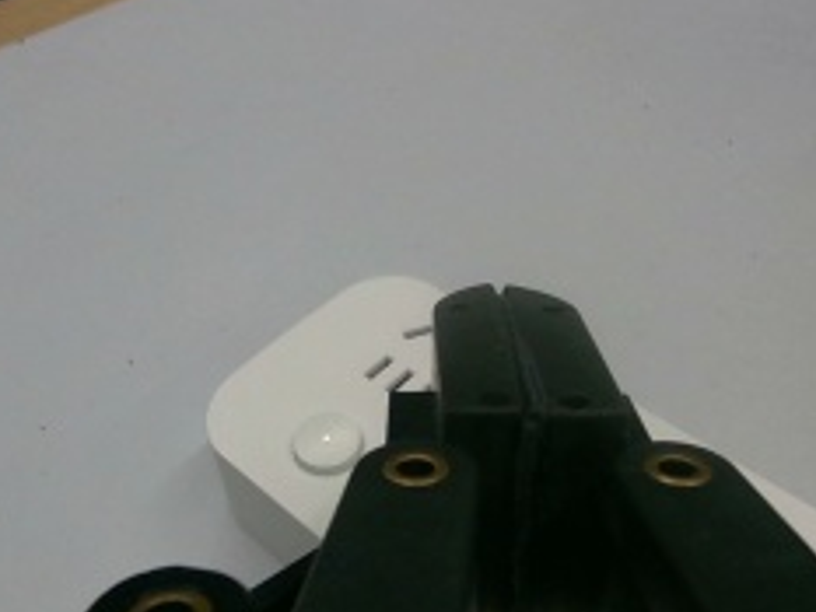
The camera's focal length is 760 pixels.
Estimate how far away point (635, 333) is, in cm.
22.3
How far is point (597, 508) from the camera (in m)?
0.084
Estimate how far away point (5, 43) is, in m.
0.369
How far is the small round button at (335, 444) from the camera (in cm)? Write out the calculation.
Actual size ≈ 1.5 cm
Opposite edges: (292, 444), (362, 444)
Size in pixels = 362 − 292 = 70 px
Depth = focal length × actual size ÷ size in pixels = 760 × 1.5 ÷ 70 = 16.3 cm
